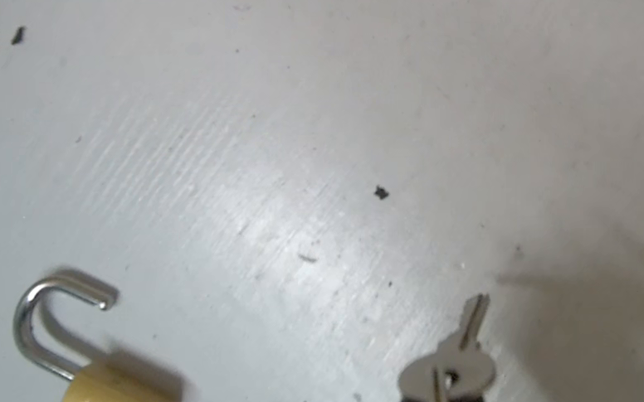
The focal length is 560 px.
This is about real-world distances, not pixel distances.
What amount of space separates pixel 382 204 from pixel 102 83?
79 millimetres

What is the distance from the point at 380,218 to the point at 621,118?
0.185ft

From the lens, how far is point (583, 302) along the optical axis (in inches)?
4.47

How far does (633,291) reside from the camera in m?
0.109

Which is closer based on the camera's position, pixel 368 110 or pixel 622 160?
pixel 622 160

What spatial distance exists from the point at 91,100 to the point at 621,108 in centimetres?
13.0

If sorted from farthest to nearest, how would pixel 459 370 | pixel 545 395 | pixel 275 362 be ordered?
pixel 275 362
pixel 545 395
pixel 459 370

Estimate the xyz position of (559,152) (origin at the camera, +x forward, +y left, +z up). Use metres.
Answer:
(0.111, -0.050, 0.009)

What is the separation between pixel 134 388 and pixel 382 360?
61 mm

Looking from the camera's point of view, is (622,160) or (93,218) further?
(93,218)

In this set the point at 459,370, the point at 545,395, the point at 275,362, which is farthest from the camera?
the point at 275,362

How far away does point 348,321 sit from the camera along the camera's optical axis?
0.446ft

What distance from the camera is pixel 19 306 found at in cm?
16.8

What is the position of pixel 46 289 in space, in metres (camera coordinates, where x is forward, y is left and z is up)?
(0.166, 0.066, -0.019)

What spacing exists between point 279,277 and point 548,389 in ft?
0.212

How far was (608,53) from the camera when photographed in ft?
0.340

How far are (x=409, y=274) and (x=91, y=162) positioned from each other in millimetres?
87

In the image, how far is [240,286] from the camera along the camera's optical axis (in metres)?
0.146

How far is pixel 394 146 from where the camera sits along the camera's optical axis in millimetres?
126

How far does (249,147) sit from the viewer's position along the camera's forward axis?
14.0cm

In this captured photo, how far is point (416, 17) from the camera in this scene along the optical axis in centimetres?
11.9

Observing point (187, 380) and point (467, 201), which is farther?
point (187, 380)

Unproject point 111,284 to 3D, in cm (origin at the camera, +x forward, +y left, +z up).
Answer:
(16.1, 5.0, -1.8)
